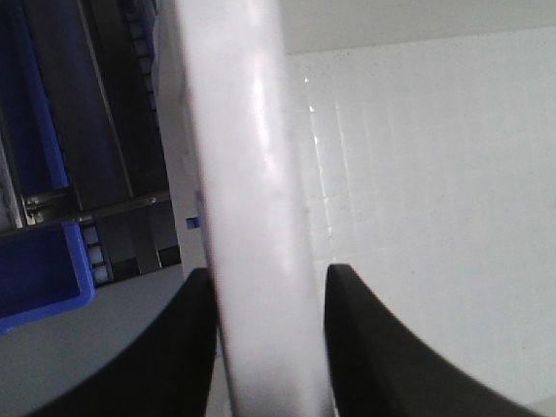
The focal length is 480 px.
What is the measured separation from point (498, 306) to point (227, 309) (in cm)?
30.1

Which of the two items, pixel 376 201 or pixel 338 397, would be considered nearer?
pixel 338 397

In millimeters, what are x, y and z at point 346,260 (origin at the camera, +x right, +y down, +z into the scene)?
(42, 32, 301)

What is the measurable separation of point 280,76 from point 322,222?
219 mm

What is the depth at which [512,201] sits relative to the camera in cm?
33.6

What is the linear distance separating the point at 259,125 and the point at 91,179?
29.0cm

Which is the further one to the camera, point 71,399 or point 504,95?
point 504,95

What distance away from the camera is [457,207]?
1.063ft

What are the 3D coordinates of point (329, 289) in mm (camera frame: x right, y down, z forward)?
(12, 19, 118)

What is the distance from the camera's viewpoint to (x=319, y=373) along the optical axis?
0.080 m

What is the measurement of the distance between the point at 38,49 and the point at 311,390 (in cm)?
34.8

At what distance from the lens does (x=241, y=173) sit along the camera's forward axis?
0.083 meters

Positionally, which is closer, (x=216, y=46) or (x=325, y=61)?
(x=216, y=46)

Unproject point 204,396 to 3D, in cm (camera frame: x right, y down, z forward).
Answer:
(-1.5, 3.9, 10.2)

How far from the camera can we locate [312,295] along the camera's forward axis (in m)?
0.086

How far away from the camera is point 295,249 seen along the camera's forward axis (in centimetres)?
8.4

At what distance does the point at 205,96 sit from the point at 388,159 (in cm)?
24.4

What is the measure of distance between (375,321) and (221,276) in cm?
3.0

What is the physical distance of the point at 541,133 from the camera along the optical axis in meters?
0.342

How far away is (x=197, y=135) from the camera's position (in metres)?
0.082

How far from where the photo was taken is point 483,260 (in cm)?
33.0
